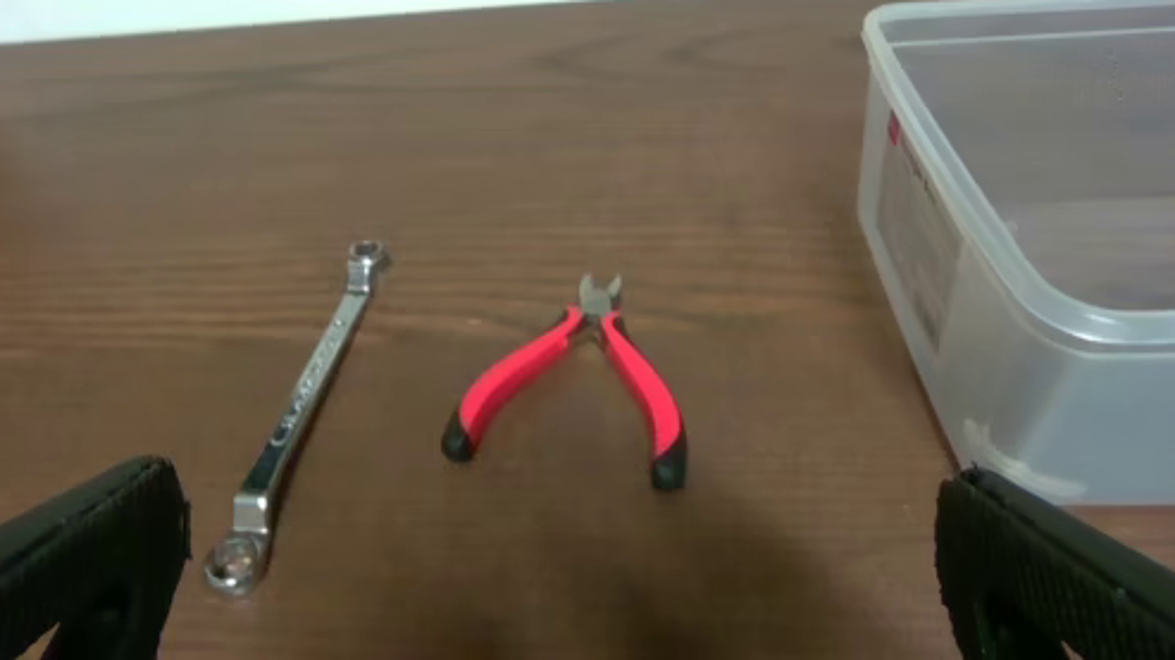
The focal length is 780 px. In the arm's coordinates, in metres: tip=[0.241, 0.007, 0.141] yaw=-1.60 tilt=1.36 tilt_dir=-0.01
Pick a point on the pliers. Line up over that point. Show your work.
Pliers: at (599, 303)
Where the gripper would land: below the picture
Gap right in the picture ≈ 0.004 m
Gap up in the picture ≈ 0.190 m
Picture right, in the arm's axes = (cos(yaw), sin(yaw)) = (cos(-1.60), sin(-1.60)) = (-0.029, -1.000)
Picture up, in the arm's axes = (-sin(yaw), cos(yaw)) = (1.000, -0.029)
Move = gap right × picture right + gap up × picture up = 0.004 × (-0.029, -1.000) + 0.190 × (1.000, -0.029) = (0.190, -0.010) m
Goal = tip + move = (0.241, 0.007) + (0.190, -0.010) = (0.431, -0.003) m
Length of the move = √(0.190² + (-0.010)²) = 0.190 m
Lined up before the move (within 0.02 m)? 0.190 ≥ 0.02, so no
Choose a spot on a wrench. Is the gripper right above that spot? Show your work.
Wrench: at (301, 411)
Where the gripper would land: below the picture
Gap right in the picture ≈ -0.113 m
Gap up in the picture ≈ 0.139 m
Picture right, in the arm's axes = (cos(yaw), sin(yaw)) = (cos(-1.60), sin(-1.60)) = (-0.029, -1.000)
Picture up, in the arm's axes = (-sin(yaw), cos(yaw)) = (1.000, -0.029)
Move = gap right × picture right + gap up × picture up = -0.113 × (-0.029, -1.000) + 0.139 × (1.000, -0.029) = (0.142, 0.109) m
Goal = tip + move = (0.241, 0.007) + (0.142, 0.109) = (0.383, 0.116) m
Length of the move = √(0.142² + 0.109²) = 0.179 m
Lined up (within 0.02 m)? 0.179 ≥ 0.02, so no
